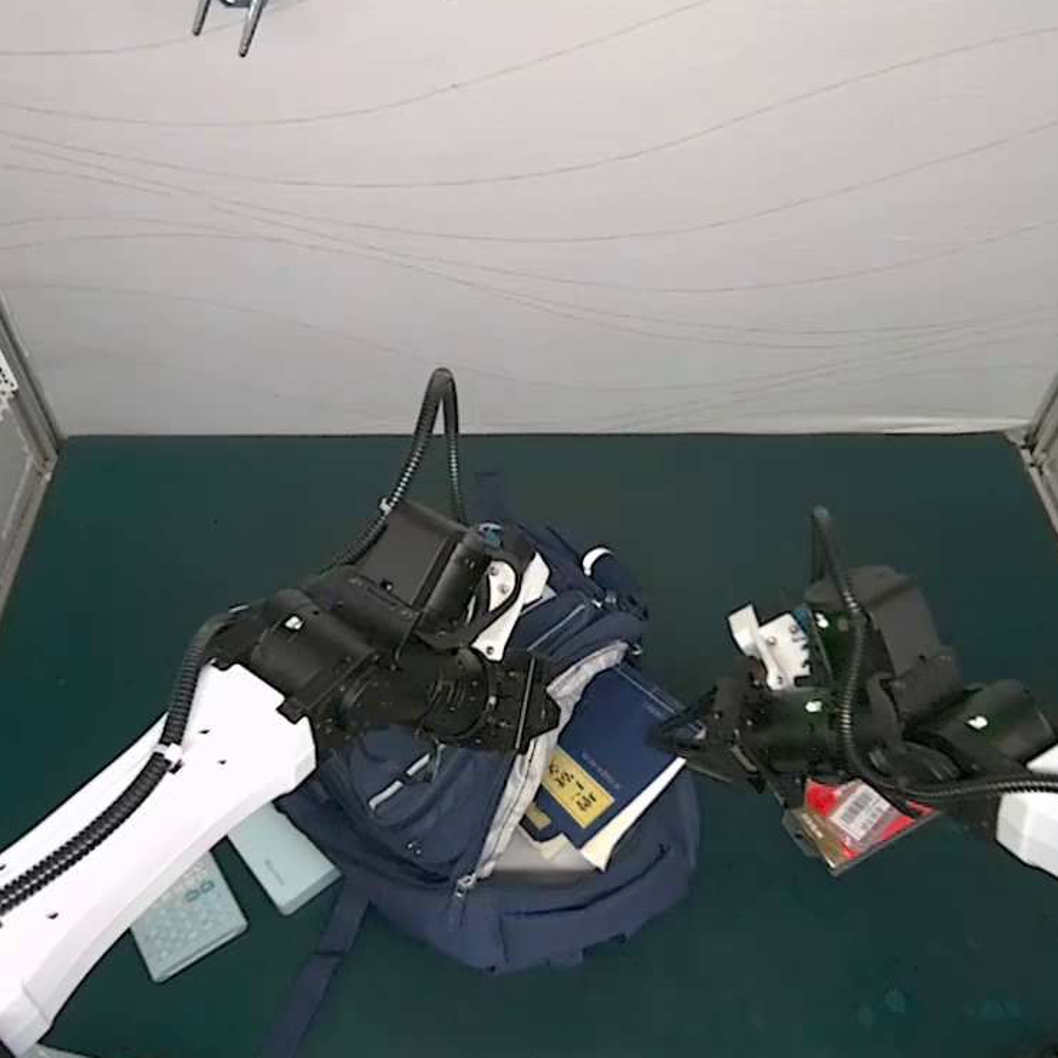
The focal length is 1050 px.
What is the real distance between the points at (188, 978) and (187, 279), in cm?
68.0
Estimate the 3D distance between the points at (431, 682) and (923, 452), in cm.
85.6
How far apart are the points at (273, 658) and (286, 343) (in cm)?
70.5
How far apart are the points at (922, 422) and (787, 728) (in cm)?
71.1
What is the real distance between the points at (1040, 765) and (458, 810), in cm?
39.7
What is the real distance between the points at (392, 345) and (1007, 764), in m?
0.796
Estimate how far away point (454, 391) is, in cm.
67.6
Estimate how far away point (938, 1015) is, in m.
0.835
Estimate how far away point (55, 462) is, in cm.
123.9
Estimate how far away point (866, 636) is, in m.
0.617
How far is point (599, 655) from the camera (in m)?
0.771
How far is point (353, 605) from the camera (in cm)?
58.8
